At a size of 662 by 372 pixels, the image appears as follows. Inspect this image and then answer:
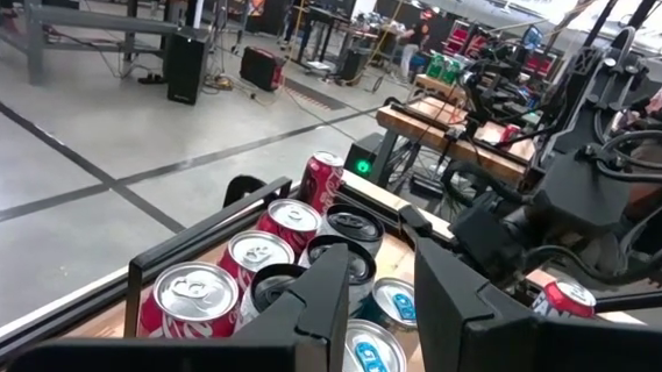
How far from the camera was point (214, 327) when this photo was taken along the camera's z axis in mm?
238

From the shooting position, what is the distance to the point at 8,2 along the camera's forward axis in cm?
310.0

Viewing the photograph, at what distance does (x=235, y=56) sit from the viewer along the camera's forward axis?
209.57 inches

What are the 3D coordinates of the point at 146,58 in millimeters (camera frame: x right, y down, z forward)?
(-1843, -1269, 3783)

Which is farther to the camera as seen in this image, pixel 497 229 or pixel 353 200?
pixel 353 200

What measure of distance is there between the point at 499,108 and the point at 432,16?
3.597 meters

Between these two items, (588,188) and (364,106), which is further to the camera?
(364,106)

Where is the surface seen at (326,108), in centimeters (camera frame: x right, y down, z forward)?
(-5.8, -97.9, 481.2)

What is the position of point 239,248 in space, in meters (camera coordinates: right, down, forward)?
(-0.075, 0.051, 0.308)

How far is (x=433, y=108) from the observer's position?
6.798ft

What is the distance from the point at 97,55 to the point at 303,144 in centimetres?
239.6

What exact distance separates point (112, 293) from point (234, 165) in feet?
7.815

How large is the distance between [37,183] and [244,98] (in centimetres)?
253.7

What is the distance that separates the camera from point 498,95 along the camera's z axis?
1.889 metres

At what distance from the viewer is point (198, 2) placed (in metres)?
3.685

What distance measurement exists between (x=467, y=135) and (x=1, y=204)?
7.105 feet

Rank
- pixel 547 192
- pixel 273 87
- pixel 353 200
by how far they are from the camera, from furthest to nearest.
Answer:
pixel 273 87 → pixel 353 200 → pixel 547 192

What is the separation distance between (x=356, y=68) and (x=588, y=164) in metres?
5.549

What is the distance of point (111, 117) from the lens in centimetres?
281.1

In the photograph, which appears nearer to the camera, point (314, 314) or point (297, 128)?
point (314, 314)

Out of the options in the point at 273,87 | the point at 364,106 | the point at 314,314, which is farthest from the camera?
the point at 364,106

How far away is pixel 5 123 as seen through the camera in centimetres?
230.0

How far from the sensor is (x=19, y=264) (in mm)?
1457
